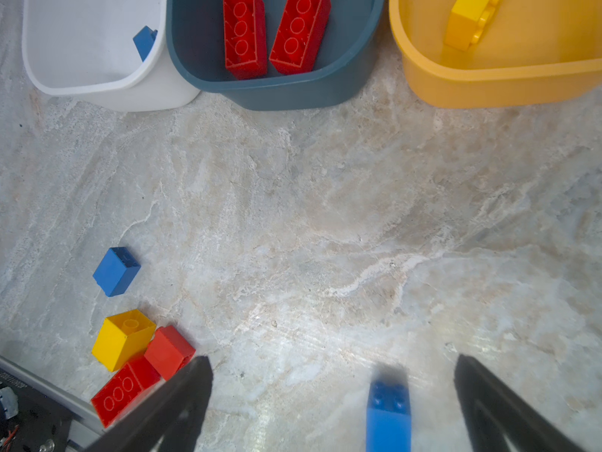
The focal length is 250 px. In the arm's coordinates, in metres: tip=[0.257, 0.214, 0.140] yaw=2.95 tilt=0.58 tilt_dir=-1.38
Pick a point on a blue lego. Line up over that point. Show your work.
Blue lego: pixel (117, 269)
Where the gripper would land: (368, 298)
Offset right in the image ~ -0.258 m
Offset up in the image ~ 0.022 m
Image right, in the arm's axes = (cos(yaw), sin(yaw)) = (cos(2.95), sin(2.95)) = (-0.982, 0.190)
Image up, in the arm's axes = (-sin(yaw), cos(yaw)) = (-0.190, -0.982)
Move = offset right * image right + offset up * image up = -0.258 * (-0.982, 0.190) + 0.022 * (-0.190, -0.982) = (0.249, -0.071) m
Target = tip + move = (0.257, 0.214) + (0.249, -0.071) = (0.506, 0.143) m
Length of the move = sqrt(0.249**2 + (-0.071)**2) = 0.259 m
Lined up before moving (within 0.02 m)? 0.259 >= 0.02, so no
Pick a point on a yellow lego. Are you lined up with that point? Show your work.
Yellow lego: pixel (128, 328)
Where the gripper would land: (368, 298)
Offset right in the image ~ -0.233 m
Offset up in the image ~ -0.032 m
Image right, in the arm's axes = (cos(yaw), sin(yaw)) = (cos(2.95), sin(2.95)) = (-0.982, 0.190)
Image up, in the arm's axes = (-sin(yaw), cos(yaw)) = (-0.190, -0.982)
Move = offset right * image right + offset up * image up = -0.233 * (-0.982, 0.190) + (-0.032) * (-0.190, -0.982) = (0.235, -0.013) m
Target = tip + move = (0.257, 0.214) + (0.235, -0.013) = (0.492, 0.201) m
Length of the move = sqrt(0.235**2 + (-0.013)**2) = 0.235 m
Lined up (within 0.02 m)? 0.235 >= 0.02, so no
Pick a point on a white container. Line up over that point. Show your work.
White container: pixel (82, 60)
Where the gripper would land: (368, 298)
Offset right in the image ~ -0.296 m
Offset up in the image ~ 0.231 m
Image right, in the arm's axes = (cos(yaw), sin(yaw)) = (cos(2.95), sin(2.95)) = (-0.982, 0.190)
Image up, in the arm's axes = (-sin(yaw), cos(yaw)) = (-0.190, -0.982)
Move = offset right * image right + offset up * image up = -0.296 * (-0.982, 0.190) + 0.231 * (-0.190, -0.982) = (0.247, -0.283) m
Target = tip + move = (0.257, 0.214) + (0.247, -0.283) = (0.504, -0.069) m
Length of the move = sqrt(0.247**2 + (-0.283)**2) = 0.376 m
Lined up before moving (within 0.02 m)? 0.376 >= 0.02, so no
